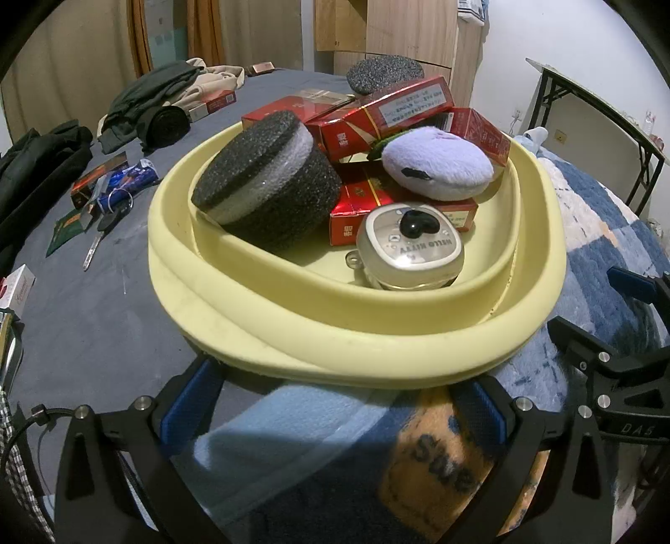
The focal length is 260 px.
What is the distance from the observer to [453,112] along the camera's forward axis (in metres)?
0.11

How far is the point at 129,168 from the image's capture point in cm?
19.1

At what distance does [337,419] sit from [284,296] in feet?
0.15

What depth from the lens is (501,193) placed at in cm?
14.0

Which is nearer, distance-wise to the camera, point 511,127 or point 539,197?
point 539,197

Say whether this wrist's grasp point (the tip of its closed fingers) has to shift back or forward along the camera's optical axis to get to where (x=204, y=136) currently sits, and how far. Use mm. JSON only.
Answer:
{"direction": "forward", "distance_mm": 109}

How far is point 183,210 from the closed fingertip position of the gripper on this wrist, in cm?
11.6

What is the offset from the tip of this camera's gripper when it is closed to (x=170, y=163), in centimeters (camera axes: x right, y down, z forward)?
(-16.5, -14.9, 7.7)

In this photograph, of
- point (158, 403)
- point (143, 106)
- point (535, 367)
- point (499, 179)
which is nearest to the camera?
point (158, 403)

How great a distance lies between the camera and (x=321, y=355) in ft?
0.22

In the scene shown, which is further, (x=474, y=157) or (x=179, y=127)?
(x=179, y=127)

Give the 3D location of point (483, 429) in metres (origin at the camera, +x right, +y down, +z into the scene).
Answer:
(0.051, 0.053, 0.064)

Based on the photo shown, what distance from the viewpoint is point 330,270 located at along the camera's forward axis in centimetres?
12.2

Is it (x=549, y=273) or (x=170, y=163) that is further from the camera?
(x=170, y=163)

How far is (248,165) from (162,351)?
9.5 cm

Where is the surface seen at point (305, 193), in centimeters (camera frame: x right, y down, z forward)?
(-1.1, -3.2, 9.8)

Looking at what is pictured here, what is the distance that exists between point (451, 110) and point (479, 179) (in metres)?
0.05

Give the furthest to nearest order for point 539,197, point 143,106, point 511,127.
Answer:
point 511,127
point 143,106
point 539,197

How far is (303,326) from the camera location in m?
0.07

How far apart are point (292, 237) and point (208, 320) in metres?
0.05

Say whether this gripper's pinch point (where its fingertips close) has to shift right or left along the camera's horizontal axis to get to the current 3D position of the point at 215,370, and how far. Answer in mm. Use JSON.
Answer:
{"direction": "left", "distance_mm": 47}

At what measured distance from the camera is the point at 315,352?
67mm

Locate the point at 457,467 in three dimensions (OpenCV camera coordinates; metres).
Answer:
(0.050, 0.076, 0.070)

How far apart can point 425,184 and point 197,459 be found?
147 mm

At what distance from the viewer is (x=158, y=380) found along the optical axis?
9.2cm

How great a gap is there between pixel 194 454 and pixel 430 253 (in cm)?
11.9

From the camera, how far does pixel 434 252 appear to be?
0.09 metres
